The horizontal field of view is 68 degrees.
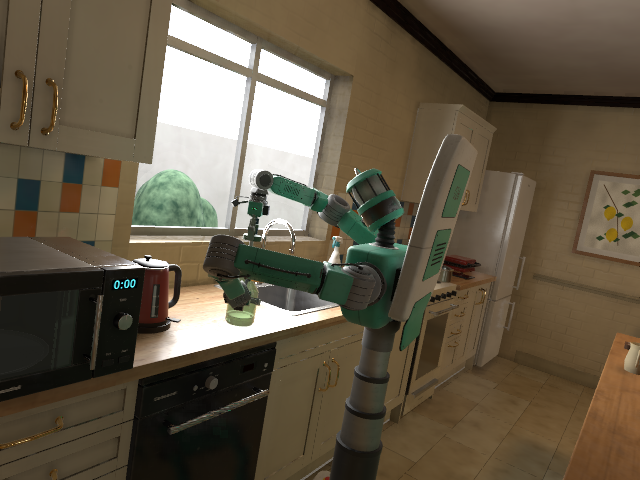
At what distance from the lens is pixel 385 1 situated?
2.965 metres

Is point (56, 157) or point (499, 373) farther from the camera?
point (499, 373)

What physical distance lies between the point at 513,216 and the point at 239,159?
9.201ft

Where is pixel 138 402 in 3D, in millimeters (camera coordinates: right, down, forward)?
(-525, 470, 1378)

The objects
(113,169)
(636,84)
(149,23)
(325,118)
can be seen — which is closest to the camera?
(149,23)

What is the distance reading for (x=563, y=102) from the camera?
463.1 cm

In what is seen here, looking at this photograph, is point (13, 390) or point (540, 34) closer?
point (13, 390)

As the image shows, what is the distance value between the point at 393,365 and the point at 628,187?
3.024m

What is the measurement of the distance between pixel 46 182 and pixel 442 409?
299.5 centimetres

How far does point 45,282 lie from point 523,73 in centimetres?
419.9

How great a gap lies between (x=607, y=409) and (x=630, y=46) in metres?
2.651

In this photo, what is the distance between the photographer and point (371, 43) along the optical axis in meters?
3.022

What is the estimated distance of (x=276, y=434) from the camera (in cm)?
201.9

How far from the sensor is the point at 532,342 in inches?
189.93

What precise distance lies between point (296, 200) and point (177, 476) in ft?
3.386

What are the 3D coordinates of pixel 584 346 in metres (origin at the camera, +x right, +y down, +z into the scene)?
(2.529, 1.018, 4.560)

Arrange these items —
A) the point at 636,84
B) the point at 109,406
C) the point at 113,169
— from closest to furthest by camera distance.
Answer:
the point at 109,406 < the point at 113,169 < the point at 636,84

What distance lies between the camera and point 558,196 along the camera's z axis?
4684 millimetres

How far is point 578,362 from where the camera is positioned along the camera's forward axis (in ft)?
15.058

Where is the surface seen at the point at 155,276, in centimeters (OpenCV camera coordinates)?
(-53.5, 11.9, 155.1)

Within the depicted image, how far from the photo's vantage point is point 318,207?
6.148 ft

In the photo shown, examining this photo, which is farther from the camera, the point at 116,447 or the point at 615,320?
the point at 615,320

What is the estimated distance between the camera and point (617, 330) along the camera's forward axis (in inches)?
173.50
